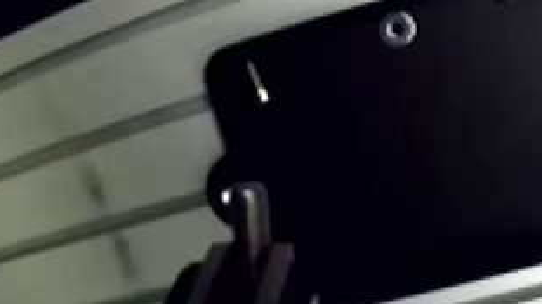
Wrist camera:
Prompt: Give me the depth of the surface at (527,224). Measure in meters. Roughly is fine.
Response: About 0.33 m.

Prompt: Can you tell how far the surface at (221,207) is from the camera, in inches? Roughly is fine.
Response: About 14 in.

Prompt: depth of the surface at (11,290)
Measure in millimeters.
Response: About 407 mm.

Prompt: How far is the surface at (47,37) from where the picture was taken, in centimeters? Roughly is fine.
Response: About 36 cm.

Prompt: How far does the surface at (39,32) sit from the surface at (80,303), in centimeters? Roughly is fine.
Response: About 16 cm.

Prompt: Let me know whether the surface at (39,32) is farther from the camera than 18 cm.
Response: Yep.

